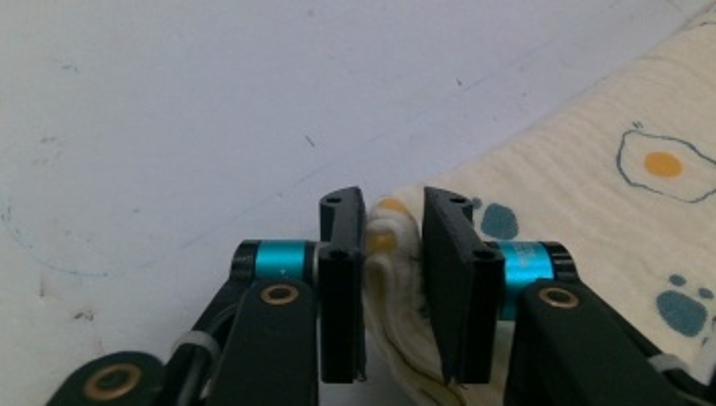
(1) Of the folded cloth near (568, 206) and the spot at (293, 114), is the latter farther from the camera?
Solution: yes
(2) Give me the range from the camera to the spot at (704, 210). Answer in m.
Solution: ~0.119 m
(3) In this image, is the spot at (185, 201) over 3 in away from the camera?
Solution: yes
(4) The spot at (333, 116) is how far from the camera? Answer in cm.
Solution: ~16.2 cm
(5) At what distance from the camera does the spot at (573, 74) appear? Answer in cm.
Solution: ~18.6 cm
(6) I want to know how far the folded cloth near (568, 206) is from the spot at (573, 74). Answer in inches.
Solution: ~3.6 in
